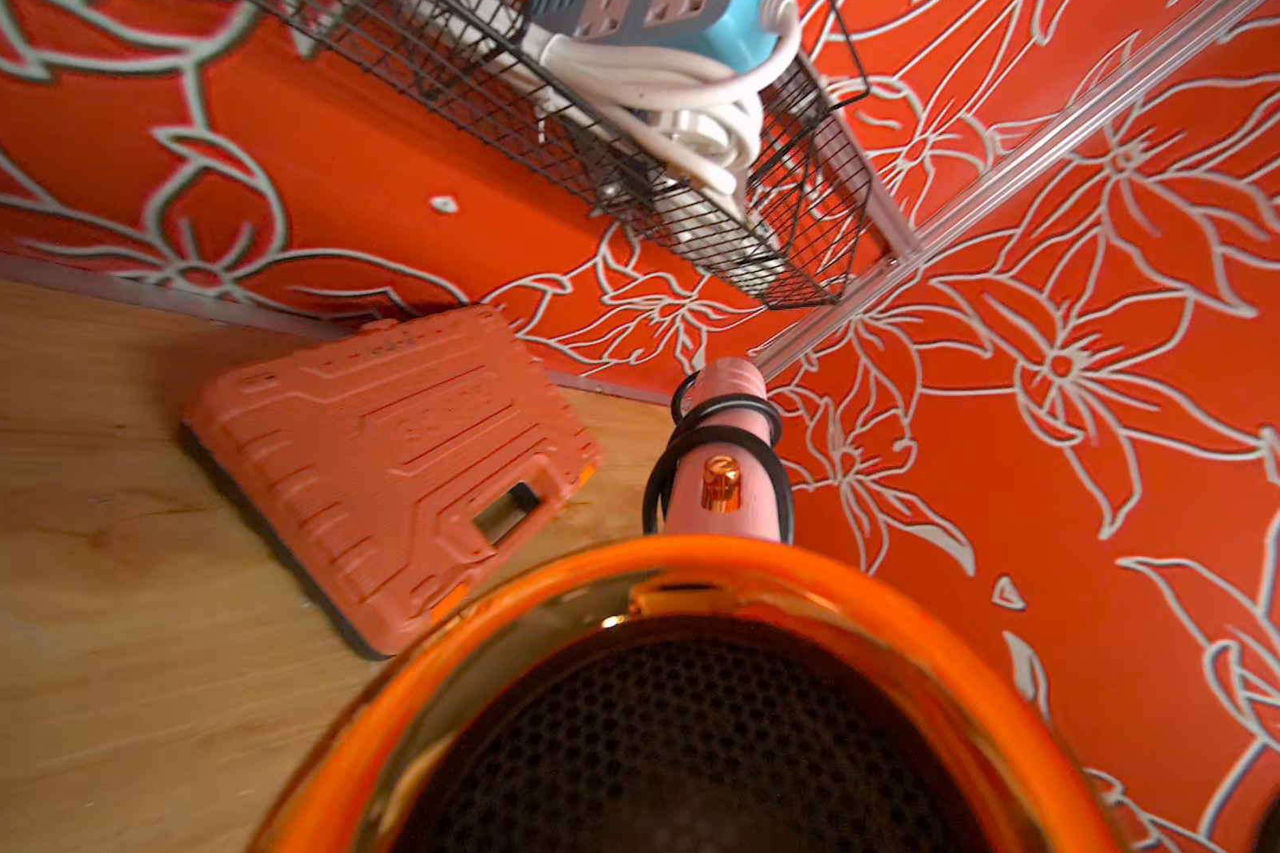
<question>Am I right that the orange tool case is wider than 40 cm?</question>
<answer>No.</answer>
<question>What is the distance between the camera and the orange tool case? No need to be exact.</question>
<answer>Approximately 37 cm.</answer>
